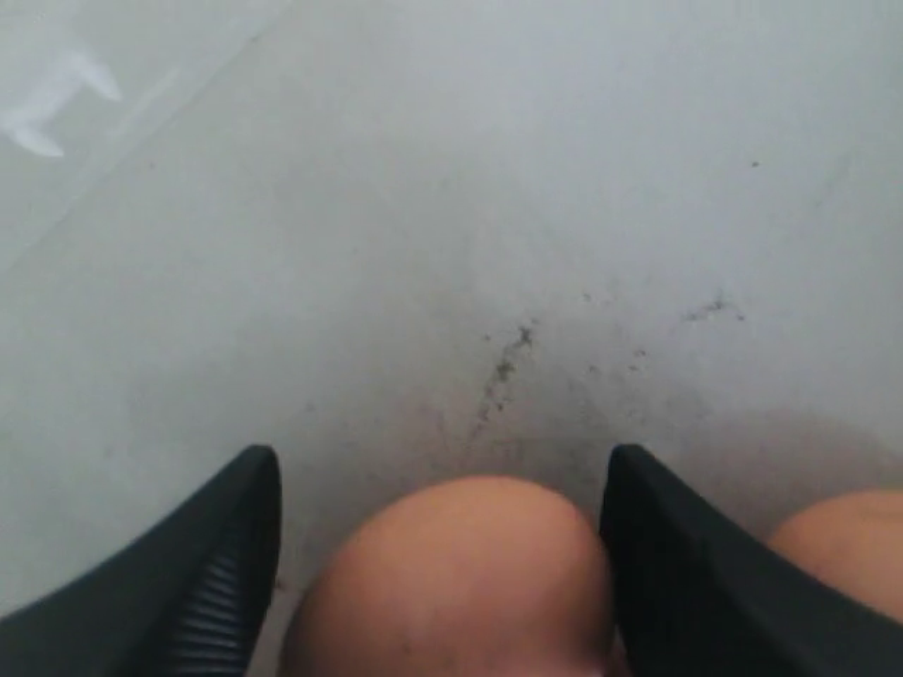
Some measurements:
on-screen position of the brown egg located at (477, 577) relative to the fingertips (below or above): below
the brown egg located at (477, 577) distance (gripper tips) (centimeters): 3.0
